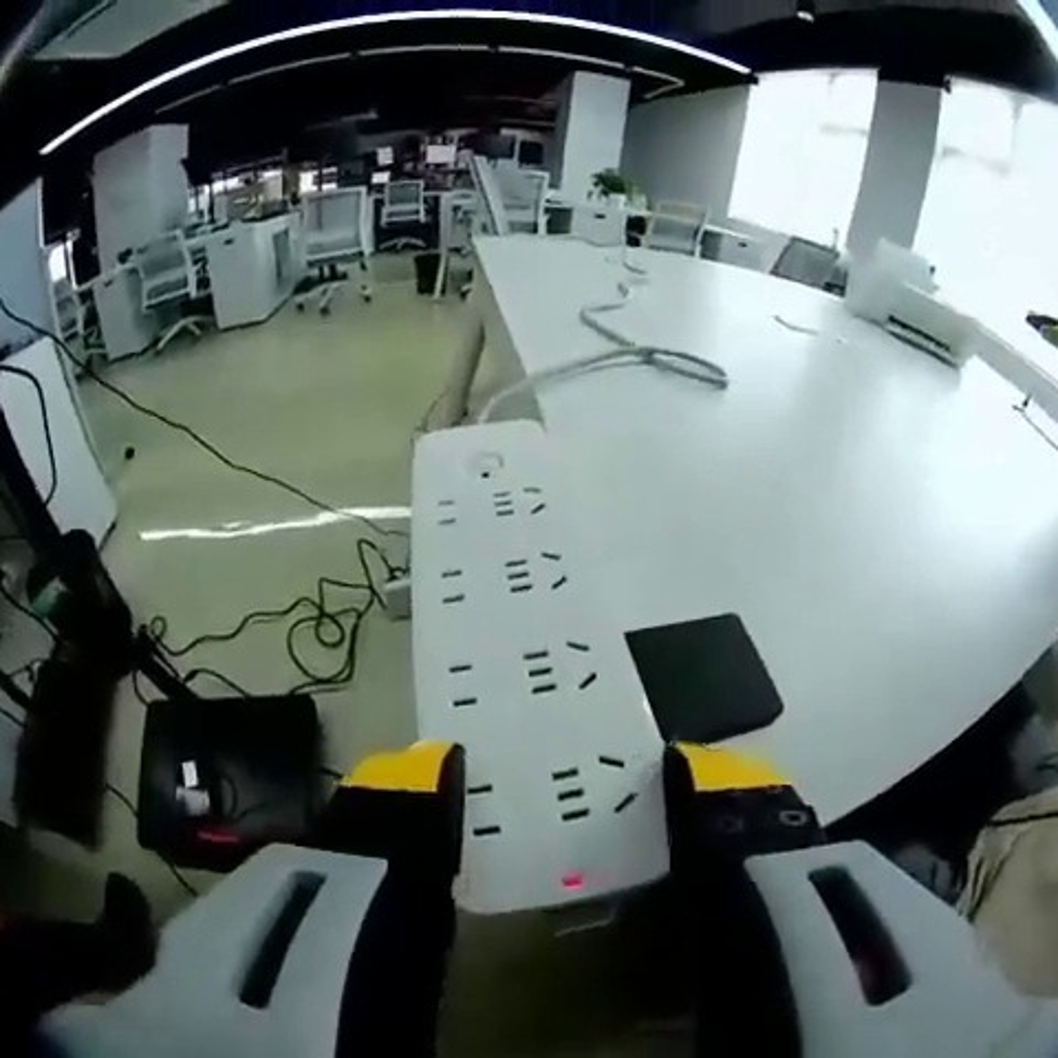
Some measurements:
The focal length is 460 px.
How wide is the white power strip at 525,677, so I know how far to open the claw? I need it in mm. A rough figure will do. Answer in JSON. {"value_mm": 72}
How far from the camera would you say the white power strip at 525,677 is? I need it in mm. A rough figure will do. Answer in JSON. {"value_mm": 144}
